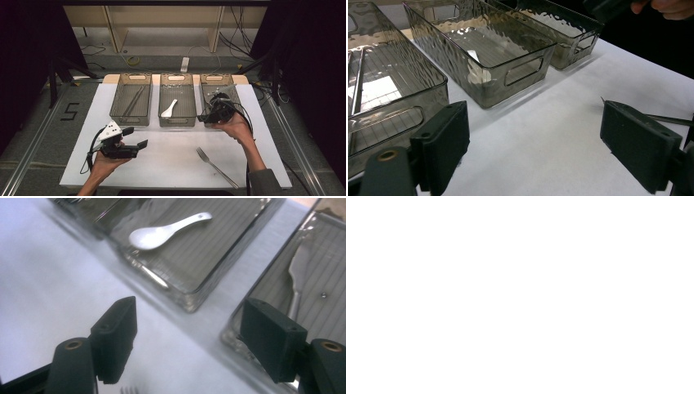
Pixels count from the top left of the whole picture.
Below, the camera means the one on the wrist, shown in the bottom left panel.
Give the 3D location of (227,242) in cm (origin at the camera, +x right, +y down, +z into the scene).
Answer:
(8.5, -8.2, 27.1)

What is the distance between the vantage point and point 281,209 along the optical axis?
0.939 feet

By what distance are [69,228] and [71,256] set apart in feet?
0.200

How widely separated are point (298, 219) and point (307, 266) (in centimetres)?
8.4

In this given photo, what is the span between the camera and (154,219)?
0.296 meters

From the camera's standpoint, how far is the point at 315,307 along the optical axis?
0.225 metres

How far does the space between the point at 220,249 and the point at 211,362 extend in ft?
0.534

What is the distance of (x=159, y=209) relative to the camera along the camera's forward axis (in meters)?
0.290

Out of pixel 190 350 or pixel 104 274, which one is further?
pixel 104 274

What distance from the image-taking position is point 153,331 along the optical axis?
0.235 meters

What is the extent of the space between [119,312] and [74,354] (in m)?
0.026

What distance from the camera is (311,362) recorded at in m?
0.061

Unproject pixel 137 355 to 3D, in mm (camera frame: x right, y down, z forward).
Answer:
(-45, 75, 226)

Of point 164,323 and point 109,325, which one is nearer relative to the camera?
point 109,325

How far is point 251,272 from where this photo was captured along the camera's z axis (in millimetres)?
251

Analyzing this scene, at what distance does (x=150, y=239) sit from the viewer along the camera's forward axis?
10.42 inches
